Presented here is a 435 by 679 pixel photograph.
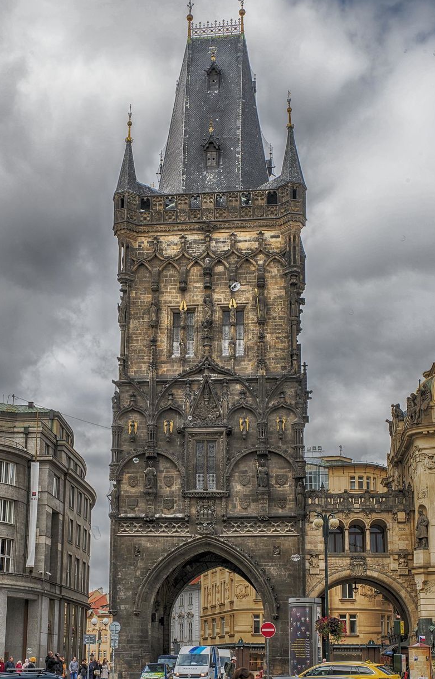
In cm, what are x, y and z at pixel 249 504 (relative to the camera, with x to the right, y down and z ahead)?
(167, 872, 5045)

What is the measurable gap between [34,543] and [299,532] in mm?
16695

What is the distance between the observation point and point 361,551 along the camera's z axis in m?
50.7

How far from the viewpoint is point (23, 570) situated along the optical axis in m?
56.0

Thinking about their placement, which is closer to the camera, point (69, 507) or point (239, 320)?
point (239, 320)

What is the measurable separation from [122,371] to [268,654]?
16.9m

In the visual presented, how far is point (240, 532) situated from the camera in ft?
164

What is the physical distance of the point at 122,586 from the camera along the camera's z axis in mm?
49931

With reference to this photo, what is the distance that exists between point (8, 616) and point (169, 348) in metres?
18.0

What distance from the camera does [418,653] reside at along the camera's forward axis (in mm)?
24936

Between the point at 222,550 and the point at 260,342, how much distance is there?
446 inches

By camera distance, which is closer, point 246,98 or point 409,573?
point 409,573

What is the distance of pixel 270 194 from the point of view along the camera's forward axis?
55775 mm

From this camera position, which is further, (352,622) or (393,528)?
(352,622)

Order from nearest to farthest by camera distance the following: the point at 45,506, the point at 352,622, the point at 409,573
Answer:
the point at 409,573, the point at 45,506, the point at 352,622

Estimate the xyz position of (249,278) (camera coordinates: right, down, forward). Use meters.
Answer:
(1.83, -3.47, 54.23)

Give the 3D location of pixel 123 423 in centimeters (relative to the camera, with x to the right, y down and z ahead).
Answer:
(-514, 459, 5255)

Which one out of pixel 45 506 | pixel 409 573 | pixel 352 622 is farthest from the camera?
pixel 352 622

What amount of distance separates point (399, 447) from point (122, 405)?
1563 centimetres

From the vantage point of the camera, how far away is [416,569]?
4676 cm

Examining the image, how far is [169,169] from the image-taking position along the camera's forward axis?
6006 cm

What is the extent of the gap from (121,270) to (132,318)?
2.95 metres

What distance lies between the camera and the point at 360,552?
4979cm
